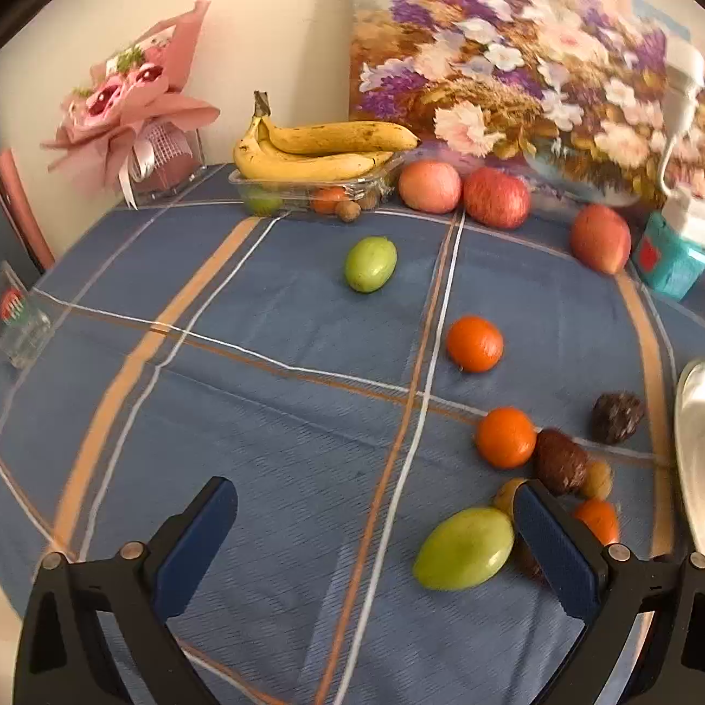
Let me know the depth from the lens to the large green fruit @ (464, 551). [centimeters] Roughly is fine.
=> 13 cm
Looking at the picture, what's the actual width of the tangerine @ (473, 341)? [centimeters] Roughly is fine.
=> 4 cm
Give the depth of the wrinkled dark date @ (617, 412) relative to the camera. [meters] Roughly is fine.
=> 0.18 m
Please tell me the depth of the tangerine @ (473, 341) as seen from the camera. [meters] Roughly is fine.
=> 0.21 m
